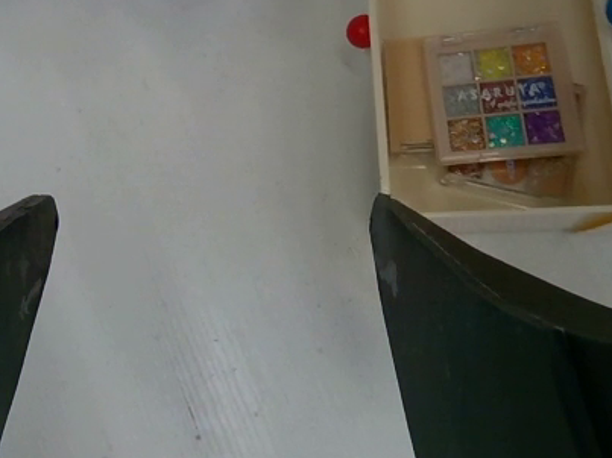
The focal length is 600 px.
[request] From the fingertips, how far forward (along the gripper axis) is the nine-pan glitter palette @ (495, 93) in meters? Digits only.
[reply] 0.138
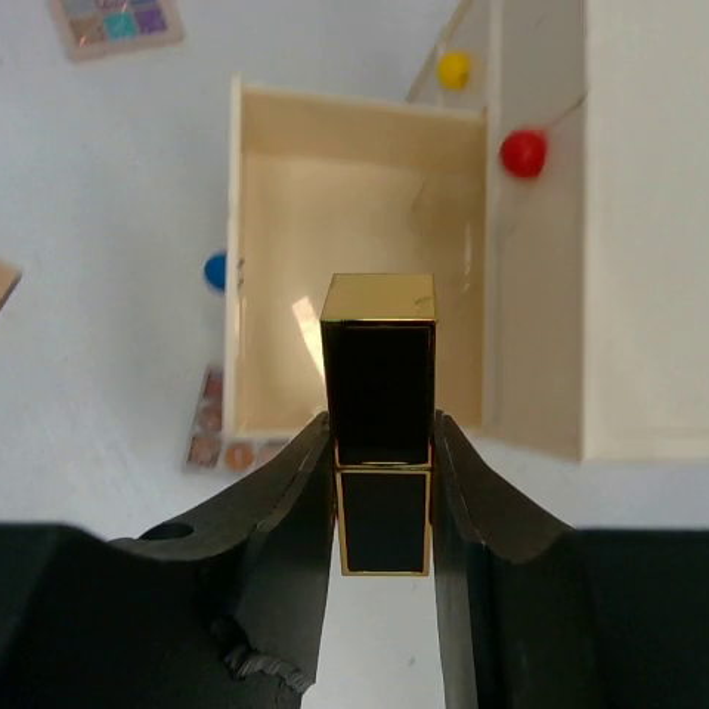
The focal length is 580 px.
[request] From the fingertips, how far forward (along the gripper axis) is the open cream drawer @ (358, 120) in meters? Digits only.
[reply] 0.182
